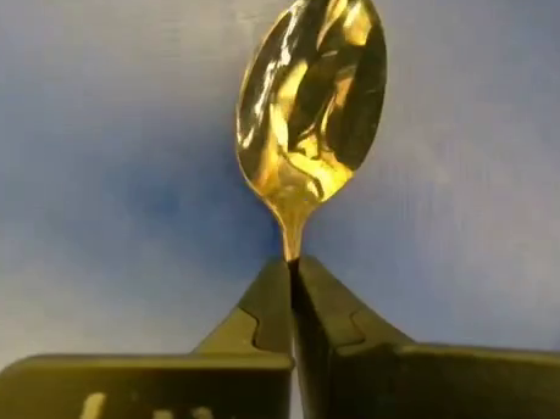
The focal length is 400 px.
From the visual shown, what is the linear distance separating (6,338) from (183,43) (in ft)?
0.330

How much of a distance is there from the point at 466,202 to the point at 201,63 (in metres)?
0.083

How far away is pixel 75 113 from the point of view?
102 mm

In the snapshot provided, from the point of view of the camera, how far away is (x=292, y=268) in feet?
0.326

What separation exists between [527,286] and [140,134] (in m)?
0.121

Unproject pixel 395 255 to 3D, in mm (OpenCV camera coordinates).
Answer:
(33, 13, 120)

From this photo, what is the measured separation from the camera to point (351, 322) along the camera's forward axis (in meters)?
0.071

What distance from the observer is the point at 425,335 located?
0.412 ft

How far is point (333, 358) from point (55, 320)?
0.297 feet

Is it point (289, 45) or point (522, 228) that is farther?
point (522, 228)

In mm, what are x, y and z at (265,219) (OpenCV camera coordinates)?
(-4, 3, 113)

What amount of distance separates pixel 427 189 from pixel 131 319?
9.4 centimetres

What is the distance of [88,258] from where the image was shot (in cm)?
11.0

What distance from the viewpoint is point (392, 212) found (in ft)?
0.384

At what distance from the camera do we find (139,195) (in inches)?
4.26

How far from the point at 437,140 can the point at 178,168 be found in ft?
0.235

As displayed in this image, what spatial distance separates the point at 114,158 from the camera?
0.105m

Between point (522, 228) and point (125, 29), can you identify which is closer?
point (125, 29)

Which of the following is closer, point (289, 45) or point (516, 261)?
point (289, 45)

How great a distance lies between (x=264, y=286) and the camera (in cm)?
8.5

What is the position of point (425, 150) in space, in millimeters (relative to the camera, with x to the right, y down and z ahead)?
(40, -16, 115)
